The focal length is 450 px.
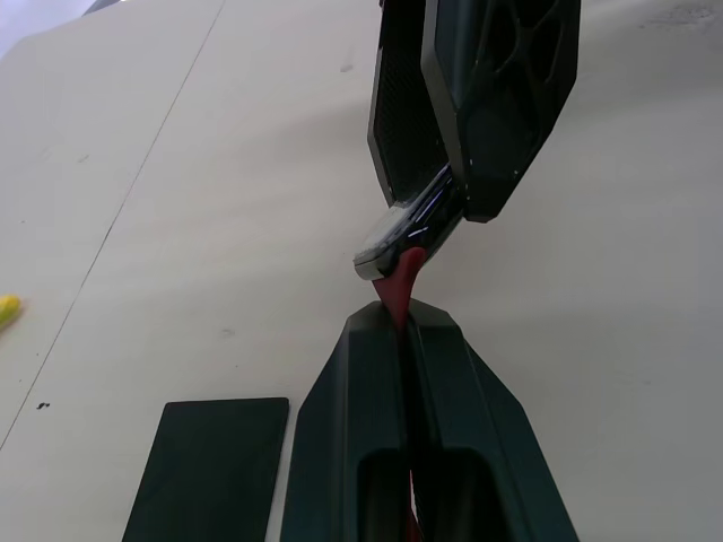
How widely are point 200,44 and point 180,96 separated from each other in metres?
0.081

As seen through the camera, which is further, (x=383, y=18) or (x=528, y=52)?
(x=383, y=18)

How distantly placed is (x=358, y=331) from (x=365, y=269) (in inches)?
0.63

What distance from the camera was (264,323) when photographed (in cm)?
18.5

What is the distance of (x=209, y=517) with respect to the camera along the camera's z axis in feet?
0.463

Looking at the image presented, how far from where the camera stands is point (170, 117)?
0.323 m

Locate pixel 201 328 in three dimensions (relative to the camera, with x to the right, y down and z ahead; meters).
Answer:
(-0.071, 0.025, 0.196)

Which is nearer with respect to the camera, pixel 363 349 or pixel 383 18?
pixel 363 349

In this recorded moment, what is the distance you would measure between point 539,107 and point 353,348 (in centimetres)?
5.2

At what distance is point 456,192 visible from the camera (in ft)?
0.267

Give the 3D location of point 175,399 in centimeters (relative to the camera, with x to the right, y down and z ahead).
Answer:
(-7.4, 5.1, 17.7)

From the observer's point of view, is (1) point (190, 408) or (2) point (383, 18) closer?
(2) point (383, 18)

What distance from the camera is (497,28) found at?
72mm

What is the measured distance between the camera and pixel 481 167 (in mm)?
75

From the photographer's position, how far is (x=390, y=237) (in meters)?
0.083

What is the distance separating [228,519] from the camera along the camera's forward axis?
0.455 ft

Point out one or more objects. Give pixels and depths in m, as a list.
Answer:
- maroon strap (402, 282): 0.082 m

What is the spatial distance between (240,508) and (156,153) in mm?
244
